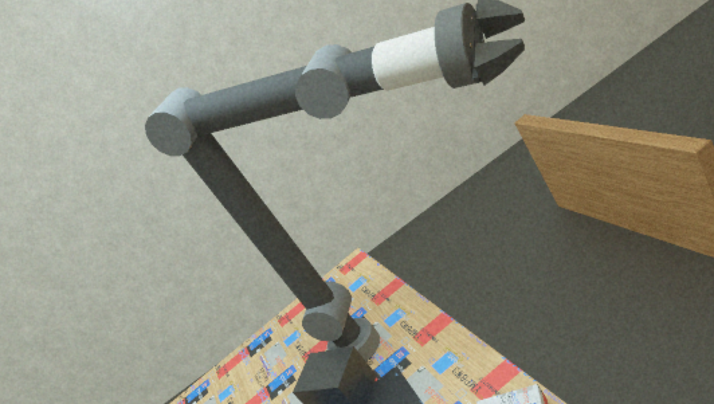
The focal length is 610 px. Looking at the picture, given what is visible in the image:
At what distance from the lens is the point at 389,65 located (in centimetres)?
68.5

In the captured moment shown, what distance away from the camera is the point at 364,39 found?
285.1cm

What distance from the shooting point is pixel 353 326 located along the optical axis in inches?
37.47

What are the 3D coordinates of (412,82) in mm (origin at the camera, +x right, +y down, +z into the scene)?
(60, -132, 696)

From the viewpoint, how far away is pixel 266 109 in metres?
0.749

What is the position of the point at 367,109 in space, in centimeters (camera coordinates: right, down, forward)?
(4.0, -43.9, 295.2)

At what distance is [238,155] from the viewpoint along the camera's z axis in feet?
9.275

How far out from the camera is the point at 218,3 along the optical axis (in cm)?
261.4

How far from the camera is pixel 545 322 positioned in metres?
2.143

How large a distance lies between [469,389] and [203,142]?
47.6cm

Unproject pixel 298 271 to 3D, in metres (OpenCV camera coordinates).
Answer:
(-0.087, 0.103, 0.885)

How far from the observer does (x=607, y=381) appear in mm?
1832

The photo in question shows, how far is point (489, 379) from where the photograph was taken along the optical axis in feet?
2.606
